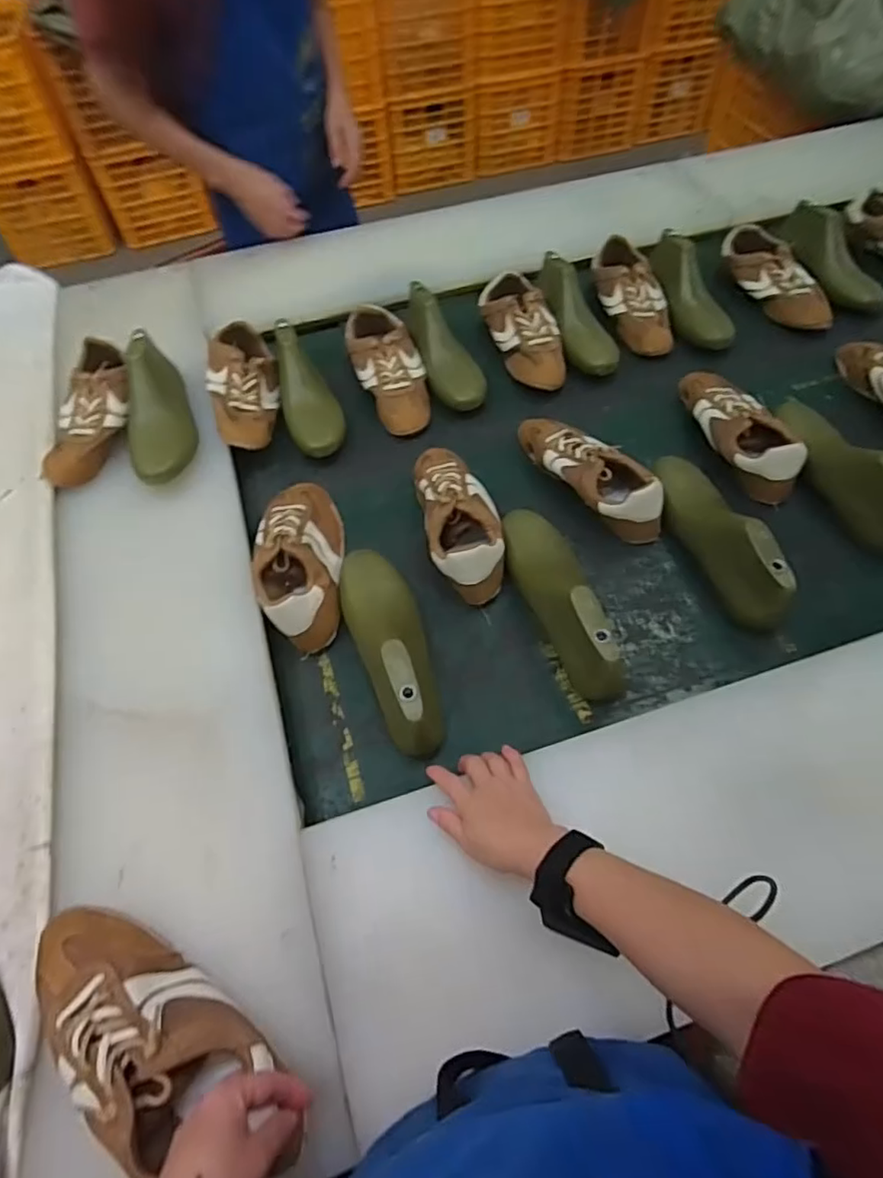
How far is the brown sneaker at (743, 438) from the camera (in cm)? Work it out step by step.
Edge pixels: (683, 377), (792, 490)
True span across the view ~ 22.5 cm
Apparent span = sqrt((792 - 683)**2 + (490 - 377)**2) = 157 px
Focal length ~ 600 px
Distance = focal length * true span / apparent span = 600 * 22.5 / 157 = 86.0 cm
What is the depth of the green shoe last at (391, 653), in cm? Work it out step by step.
Edge pixels: (360, 550), (428, 758)
True span across the view ~ 24.8 cm
Apparent span = sqrt((428 - 360)**2 + (758 - 550)**2) = 219 px
Distance = focal length * true span / apparent span = 600 * 24.8 / 219 = 67.9 cm
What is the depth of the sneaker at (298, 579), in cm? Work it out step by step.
Edge pixels: (308, 482), (298, 650)
True span across the view ~ 21.3 cm
Apparent span = sqrt((308 - 298)**2 + (650 - 482)**2) = 168 px
Distance = focal length * true span / apparent span = 600 * 21.3 / 168 = 76.1 cm
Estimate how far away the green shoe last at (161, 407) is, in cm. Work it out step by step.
Edge pixels: (146, 332), (151, 485)
True span across the view ~ 21.6 cm
Apparent span = sqrt((151 - 146)**2 + (485 - 332)**2) = 153 px
Distance = focal length * true span / apparent span = 600 * 21.6 / 153 = 84.7 cm
